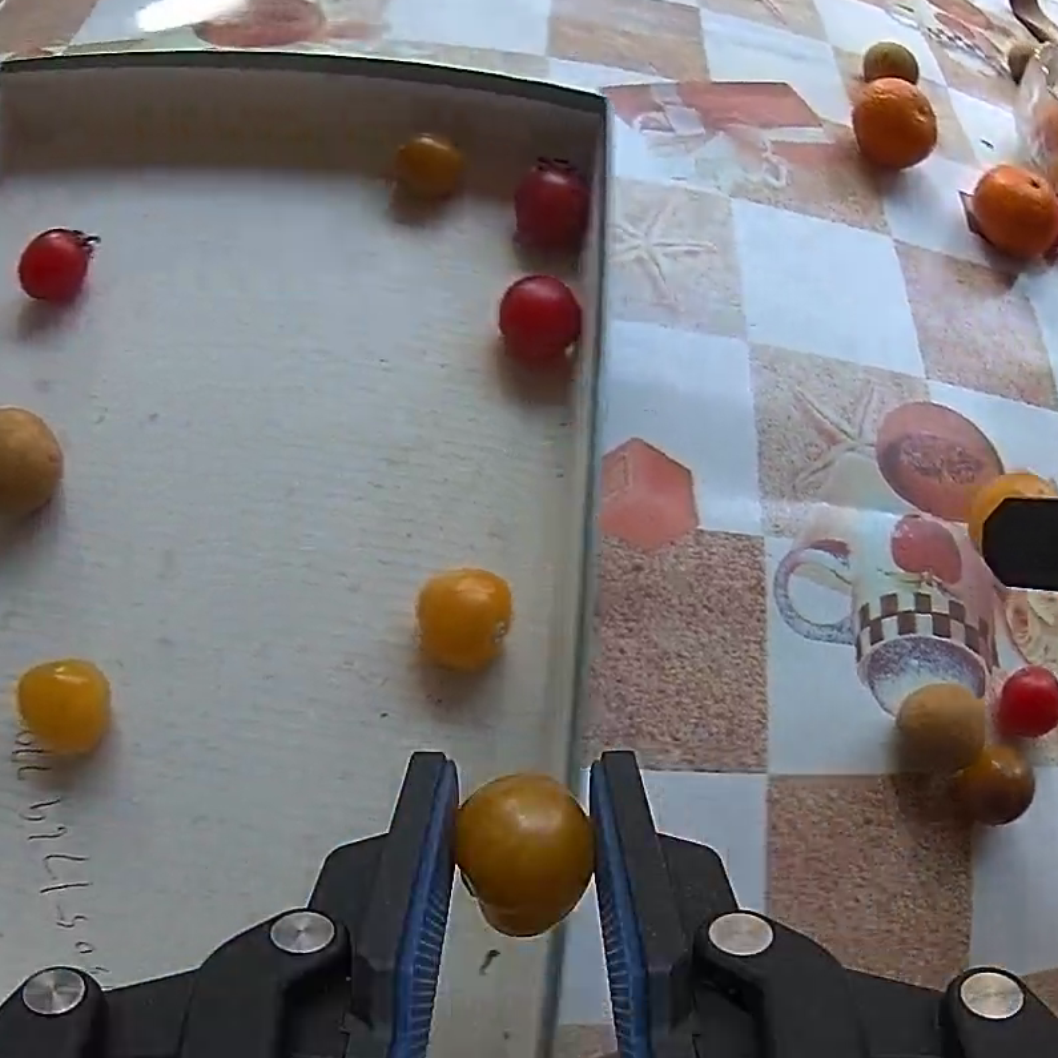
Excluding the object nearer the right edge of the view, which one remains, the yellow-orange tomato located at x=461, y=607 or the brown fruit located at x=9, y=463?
The brown fruit.
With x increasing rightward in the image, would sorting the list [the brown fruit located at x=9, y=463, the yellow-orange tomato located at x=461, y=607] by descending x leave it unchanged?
No.
